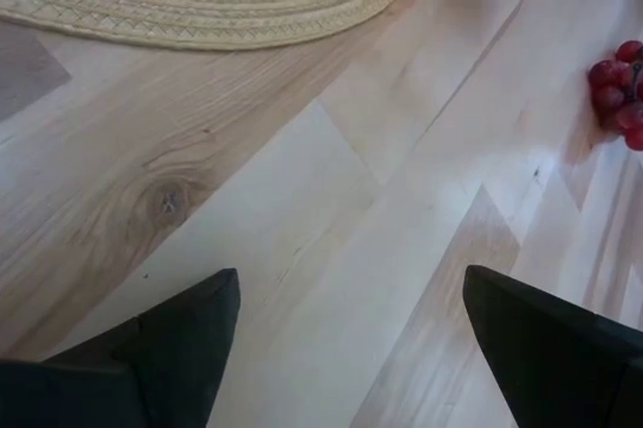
To line the hand up with the dark red fruit near [642, 137], how far left or right, and how far up or down? Answer: right: 9.0 inches, up: 0.6 inches
Distance from the jaw tips to the dark red fruit near [642, 137] along the approach axis? Answer: around 7.3 inches
